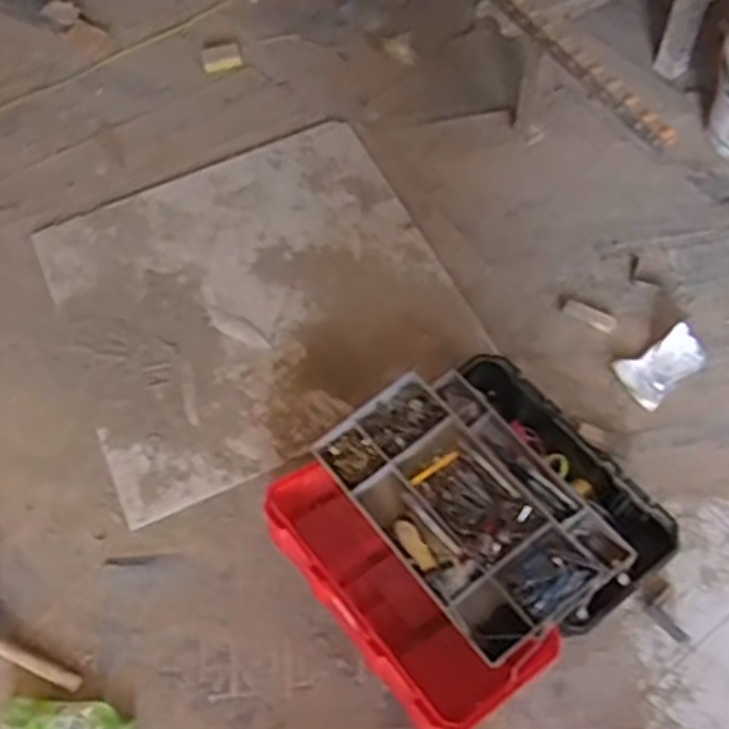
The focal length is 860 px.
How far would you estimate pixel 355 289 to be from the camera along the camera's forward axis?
67.91 inches

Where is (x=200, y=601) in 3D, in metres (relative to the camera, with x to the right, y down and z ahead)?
(-0.285, 0.412, 1.477)

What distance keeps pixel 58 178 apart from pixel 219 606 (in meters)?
1.09

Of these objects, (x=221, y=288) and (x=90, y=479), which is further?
(x=221, y=288)

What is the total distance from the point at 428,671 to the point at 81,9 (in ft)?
6.25

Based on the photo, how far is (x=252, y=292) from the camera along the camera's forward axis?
179.2 centimetres

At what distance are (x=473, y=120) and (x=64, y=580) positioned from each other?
1319mm

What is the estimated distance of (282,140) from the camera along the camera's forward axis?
2.02 metres

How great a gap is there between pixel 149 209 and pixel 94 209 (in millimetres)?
141

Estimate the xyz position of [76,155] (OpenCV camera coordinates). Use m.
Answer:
(-0.673, -0.488, 1.995)

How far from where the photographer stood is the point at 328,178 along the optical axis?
6.447ft

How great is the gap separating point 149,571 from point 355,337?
587mm

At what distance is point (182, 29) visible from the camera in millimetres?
2263

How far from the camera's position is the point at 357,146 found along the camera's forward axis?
2001 millimetres

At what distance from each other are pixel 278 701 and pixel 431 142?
4.076 feet

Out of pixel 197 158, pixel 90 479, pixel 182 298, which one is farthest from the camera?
pixel 197 158

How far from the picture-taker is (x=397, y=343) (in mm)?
1699

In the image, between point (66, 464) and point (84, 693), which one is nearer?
point (84, 693)

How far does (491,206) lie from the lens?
189.7 cm

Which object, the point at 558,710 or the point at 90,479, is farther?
the point at 90,479

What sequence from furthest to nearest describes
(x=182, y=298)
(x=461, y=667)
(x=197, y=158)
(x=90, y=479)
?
1. (x=197, y=158)
2. (x=182, y=298)
3. (x=90, y=479)
4. (x=461, y=667)

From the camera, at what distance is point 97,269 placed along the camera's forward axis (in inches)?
72.81

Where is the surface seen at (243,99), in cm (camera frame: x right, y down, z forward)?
(-28.9, -63.5, 205.4)
